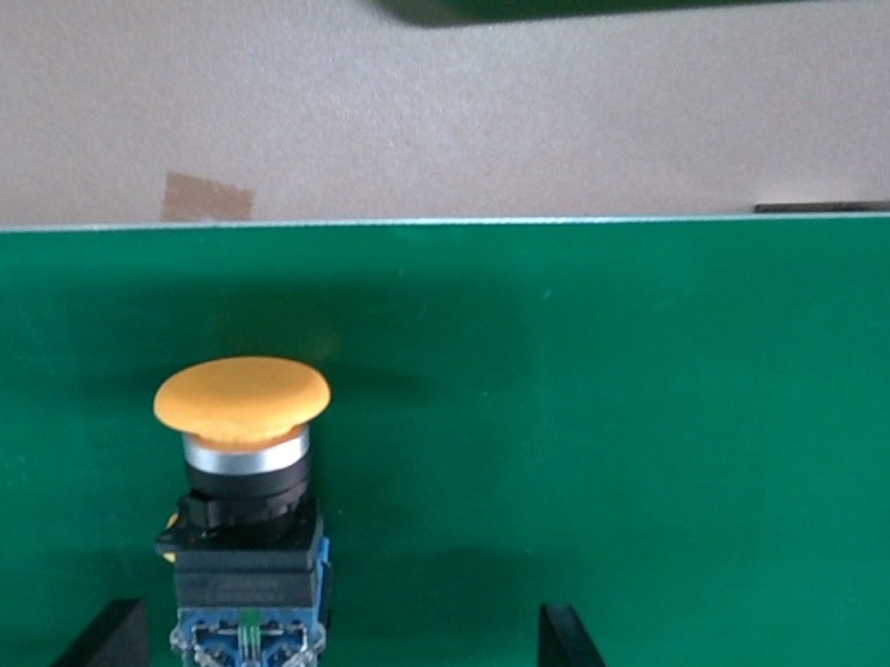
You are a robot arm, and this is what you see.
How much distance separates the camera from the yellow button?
0.148m.
